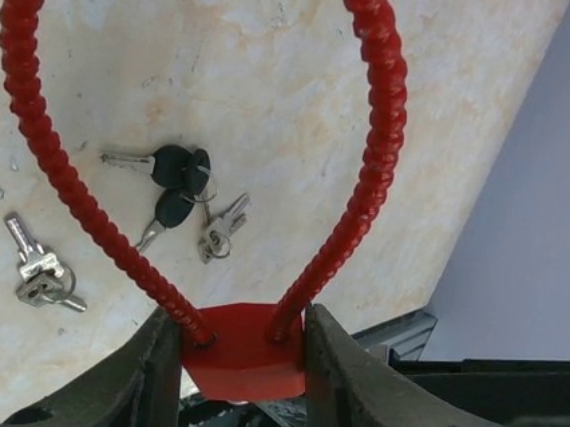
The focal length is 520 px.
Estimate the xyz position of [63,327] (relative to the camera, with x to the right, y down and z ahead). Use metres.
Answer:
(-0.117, 0.060, 0.263)

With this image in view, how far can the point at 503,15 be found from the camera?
1.637 ft

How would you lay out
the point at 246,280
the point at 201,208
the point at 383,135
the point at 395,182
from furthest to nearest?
the point at 395,182 > the point at 246,280 > the point at 201,208 > the point at 383,135

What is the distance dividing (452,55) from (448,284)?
375 millimetres

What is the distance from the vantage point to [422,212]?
0.56 metres

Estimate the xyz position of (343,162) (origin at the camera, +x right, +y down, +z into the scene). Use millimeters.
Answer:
(43, -38, 402)

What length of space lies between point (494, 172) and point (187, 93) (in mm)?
539

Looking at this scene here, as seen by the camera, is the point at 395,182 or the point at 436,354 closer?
the point at 395,182

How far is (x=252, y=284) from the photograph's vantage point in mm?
380

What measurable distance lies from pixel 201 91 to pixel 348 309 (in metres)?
0.32

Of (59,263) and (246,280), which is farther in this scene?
(246,280)

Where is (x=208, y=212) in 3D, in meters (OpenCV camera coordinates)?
(-0.046, -0.001, 0.308)

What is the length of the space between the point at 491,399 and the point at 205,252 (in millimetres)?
184

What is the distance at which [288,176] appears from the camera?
0.36 m

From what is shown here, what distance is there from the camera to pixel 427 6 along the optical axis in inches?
15.56

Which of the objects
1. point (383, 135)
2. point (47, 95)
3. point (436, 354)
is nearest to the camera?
point (383, 135)

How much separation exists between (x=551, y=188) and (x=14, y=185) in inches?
24.77

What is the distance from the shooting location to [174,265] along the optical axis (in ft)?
1.01

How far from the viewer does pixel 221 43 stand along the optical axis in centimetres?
26.6

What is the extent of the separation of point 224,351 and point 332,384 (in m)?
0.05

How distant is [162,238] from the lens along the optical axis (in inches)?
11.49

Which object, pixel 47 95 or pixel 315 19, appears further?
pixel 315 19

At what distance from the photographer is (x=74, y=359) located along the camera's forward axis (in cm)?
27.8
